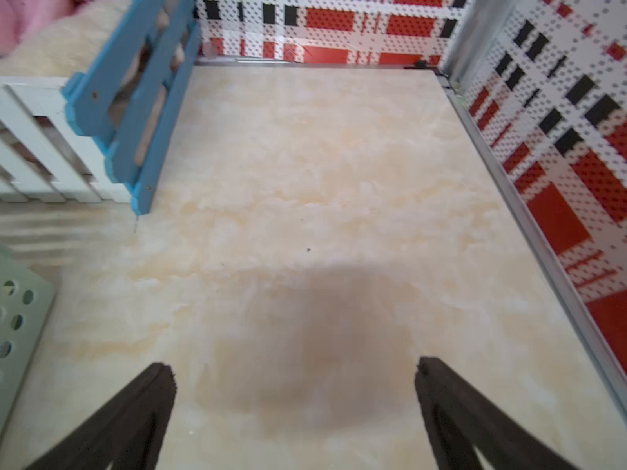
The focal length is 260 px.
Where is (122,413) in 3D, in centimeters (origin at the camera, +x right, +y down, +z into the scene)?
(-5.1, 4.5, 6.6)

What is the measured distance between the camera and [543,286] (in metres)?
0.241

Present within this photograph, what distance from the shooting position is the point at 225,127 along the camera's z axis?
0.942 ft

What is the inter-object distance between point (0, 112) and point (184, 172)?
0.408 feet

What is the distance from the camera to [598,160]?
0.896 feet

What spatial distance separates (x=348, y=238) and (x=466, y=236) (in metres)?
0.110

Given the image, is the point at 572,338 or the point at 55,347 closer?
the point at 55,347

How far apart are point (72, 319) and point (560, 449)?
0.331m

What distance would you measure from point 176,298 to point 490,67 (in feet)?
1.543

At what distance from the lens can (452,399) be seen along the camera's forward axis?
0.266 feet

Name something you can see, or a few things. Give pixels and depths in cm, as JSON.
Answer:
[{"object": "crib", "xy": [141, 122], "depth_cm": 19.9}]

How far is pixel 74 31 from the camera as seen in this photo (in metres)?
0.172

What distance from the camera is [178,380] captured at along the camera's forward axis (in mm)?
164

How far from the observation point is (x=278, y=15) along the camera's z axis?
0.354 meters

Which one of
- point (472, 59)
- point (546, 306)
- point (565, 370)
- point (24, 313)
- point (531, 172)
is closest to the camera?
point (24, 313)

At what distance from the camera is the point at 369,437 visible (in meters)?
0.166

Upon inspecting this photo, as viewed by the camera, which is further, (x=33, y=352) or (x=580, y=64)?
(x=580, y=64)

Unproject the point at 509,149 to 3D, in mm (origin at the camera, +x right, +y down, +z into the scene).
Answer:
(248, -102, 363)
